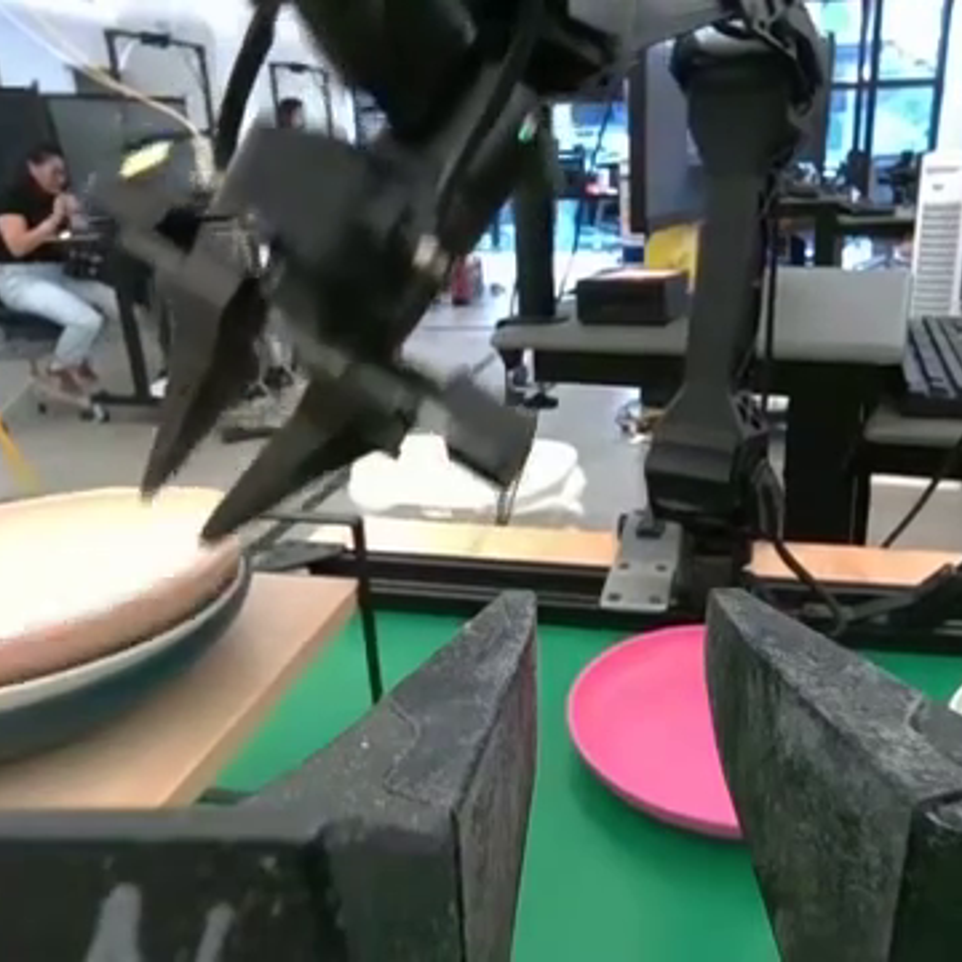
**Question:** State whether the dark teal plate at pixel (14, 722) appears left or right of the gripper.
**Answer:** Left.

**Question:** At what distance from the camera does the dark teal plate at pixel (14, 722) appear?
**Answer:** 26.6 cm.

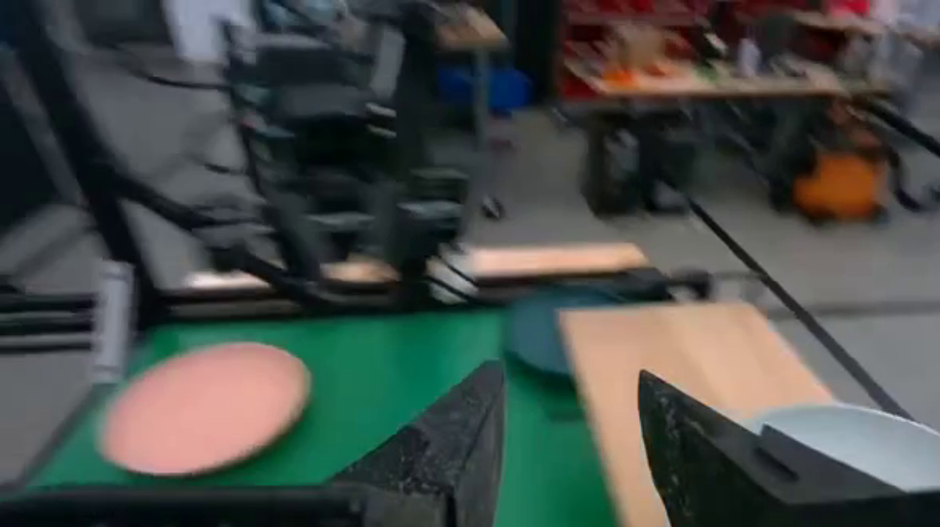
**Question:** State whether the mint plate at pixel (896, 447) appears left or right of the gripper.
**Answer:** Right.

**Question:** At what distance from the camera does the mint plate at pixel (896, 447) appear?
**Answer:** 28.4 cm.

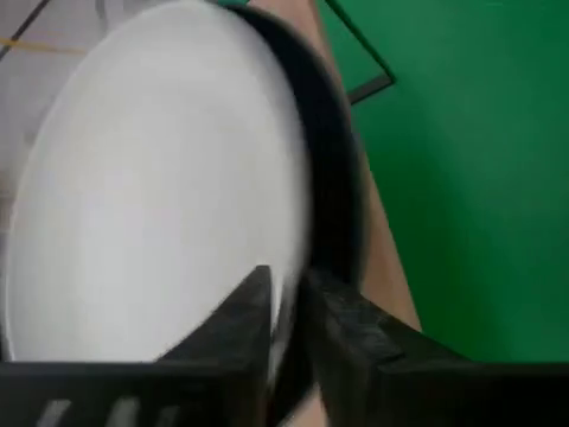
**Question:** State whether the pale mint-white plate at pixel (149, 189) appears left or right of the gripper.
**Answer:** Left.

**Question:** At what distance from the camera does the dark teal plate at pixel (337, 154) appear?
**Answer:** 11.3 cm.

